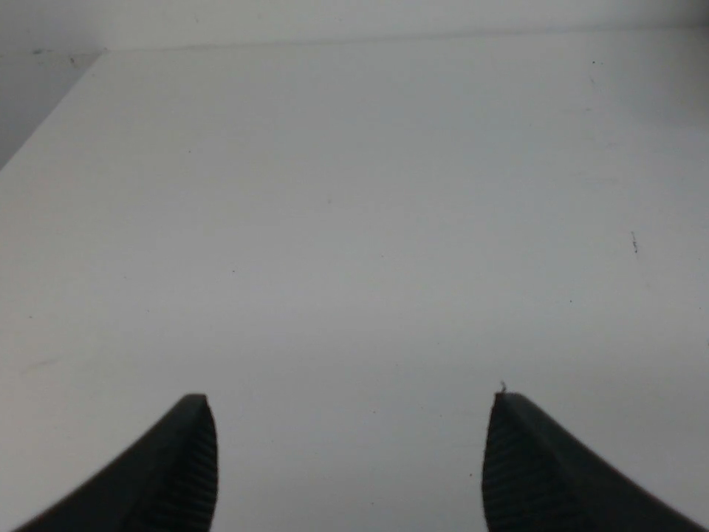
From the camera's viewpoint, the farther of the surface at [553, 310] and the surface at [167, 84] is the surface at [167, 84].
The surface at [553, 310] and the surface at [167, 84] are 346 mm apart.
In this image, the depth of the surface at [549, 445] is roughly 95 mm.
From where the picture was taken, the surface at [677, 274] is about 320 mm away.
